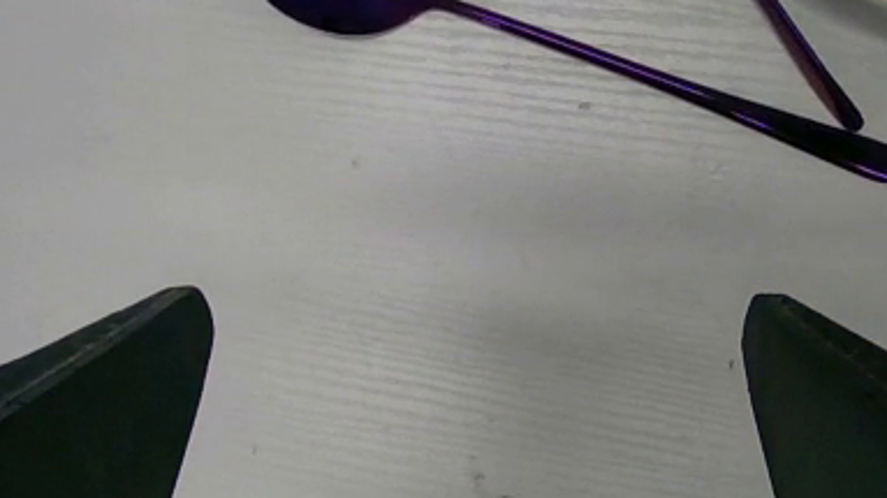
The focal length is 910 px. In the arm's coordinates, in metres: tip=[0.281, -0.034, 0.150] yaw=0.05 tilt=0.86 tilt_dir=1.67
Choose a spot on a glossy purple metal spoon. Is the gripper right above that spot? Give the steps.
Glossy purple metal spoon: pixel (577, 52)
Spot straight below the gripper: (516, 250)
Error right in the picture: about 0.018 m
Error up in the picture: about 0.061 m
Picture right, in the arm's axes = (cos(yaw), sin(yaw)) = (cos(0.05), sin(0.05)) = (0.999, 0.050)
Picture up, in the arm's axes = (-sin(yaw), cos(yaw)) = (-0.050, 0.999)
Move = error right * picture right + error up * picture up = 0.018 * (0.999, 0.050) + 0.061 * (-0.050, 0.999) = (0.015, 0.062) m
Goal = tip + move = (0.281, -0.034) + (0.015, 0.062) = (0.296, 0.028) m
Length of the move = sqrt(0.015^2 + 0.062^2) = 0.064 m
Lined up (within 0.02 m)? 0.064 >= 0.02, so no
